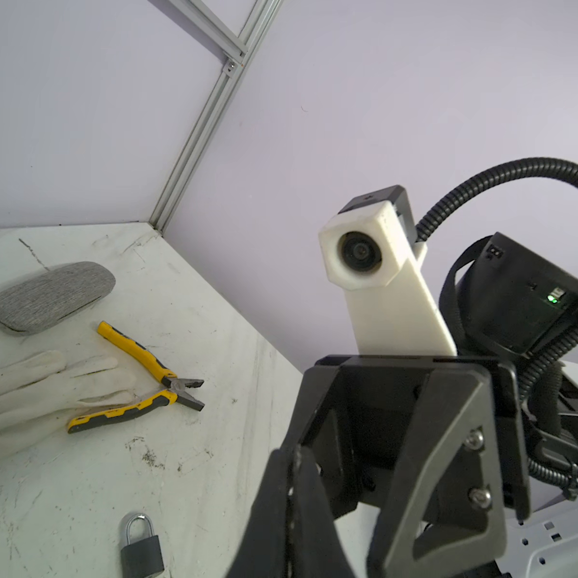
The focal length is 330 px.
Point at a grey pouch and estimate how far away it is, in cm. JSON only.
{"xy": [32, 306], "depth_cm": 37.3}
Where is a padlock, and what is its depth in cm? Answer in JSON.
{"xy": [142, 557], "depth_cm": 28.9}
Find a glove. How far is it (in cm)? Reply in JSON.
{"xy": [0, 412], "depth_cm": 29.8}
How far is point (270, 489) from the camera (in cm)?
7.6
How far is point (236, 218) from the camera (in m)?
0.730
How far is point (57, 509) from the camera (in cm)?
28.5
